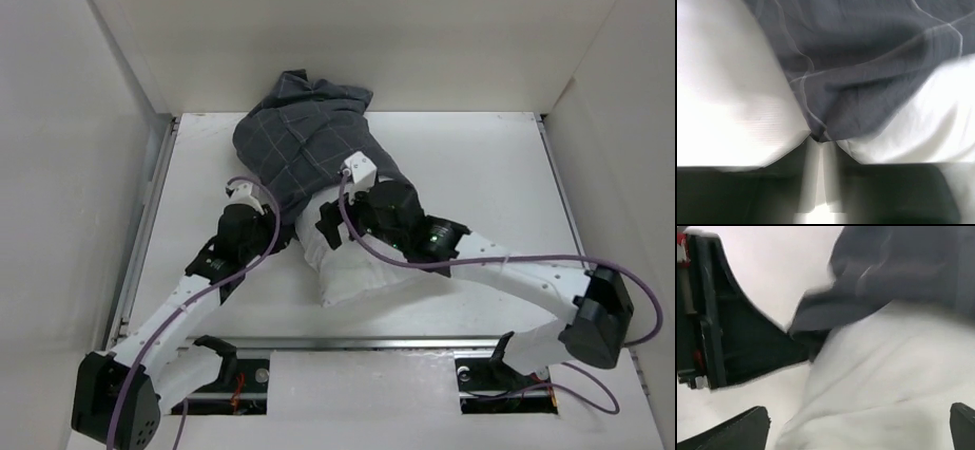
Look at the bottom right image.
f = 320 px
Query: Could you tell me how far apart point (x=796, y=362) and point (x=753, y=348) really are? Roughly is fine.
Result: about 0.04 metres
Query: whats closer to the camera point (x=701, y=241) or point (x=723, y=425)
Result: point (x=723, y=425)
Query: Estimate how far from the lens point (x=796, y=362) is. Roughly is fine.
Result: about 0.28 metres
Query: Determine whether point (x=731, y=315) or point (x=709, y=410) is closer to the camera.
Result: point (x=731, y=315)
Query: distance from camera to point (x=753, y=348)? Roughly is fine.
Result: about 0.25 metres
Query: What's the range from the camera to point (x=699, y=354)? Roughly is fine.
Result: about 0.22 metres
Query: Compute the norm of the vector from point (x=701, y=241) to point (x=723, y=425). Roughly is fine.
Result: about 0.12 metres
